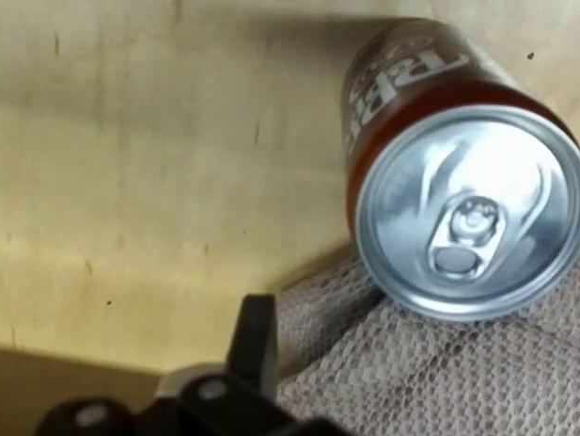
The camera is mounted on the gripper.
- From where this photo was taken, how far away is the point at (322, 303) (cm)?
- Approx. 26.1 cm.
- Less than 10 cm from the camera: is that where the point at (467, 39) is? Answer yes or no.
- No.
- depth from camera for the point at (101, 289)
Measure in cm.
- Approx. 28.2 cm.
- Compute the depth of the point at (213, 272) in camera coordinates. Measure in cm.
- Approx. 27.8 cm.
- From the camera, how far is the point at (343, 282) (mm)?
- Approx. 258 mm.
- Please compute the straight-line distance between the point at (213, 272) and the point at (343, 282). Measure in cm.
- Approx. 5.4 cm.
